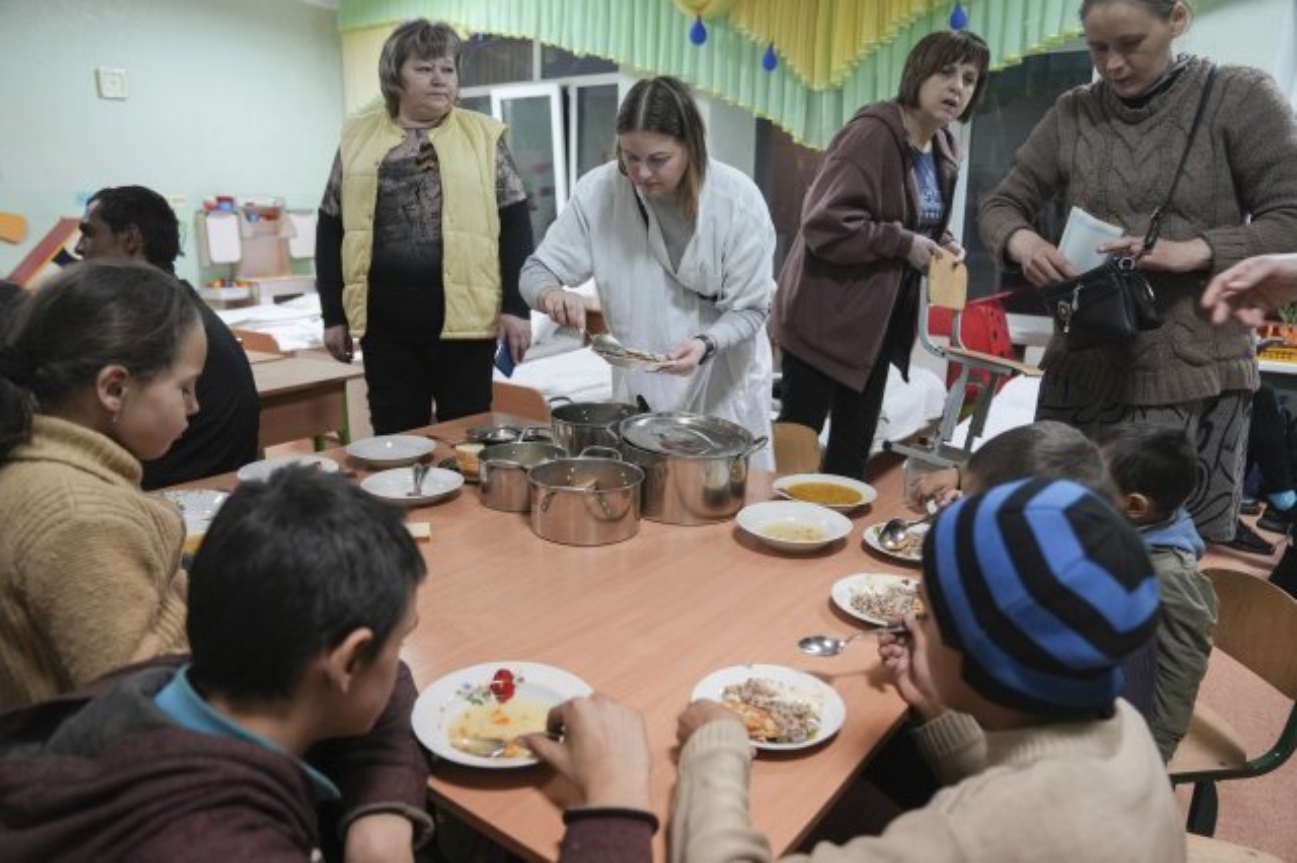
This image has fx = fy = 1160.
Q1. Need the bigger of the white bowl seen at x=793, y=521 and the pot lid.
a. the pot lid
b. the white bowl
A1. a

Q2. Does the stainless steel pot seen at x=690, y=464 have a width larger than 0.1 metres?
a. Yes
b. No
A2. a

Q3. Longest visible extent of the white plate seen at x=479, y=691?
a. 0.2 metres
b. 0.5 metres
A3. a

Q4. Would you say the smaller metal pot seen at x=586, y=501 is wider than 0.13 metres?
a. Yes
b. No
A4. a

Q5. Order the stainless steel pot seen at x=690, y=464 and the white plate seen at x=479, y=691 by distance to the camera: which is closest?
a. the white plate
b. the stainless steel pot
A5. a

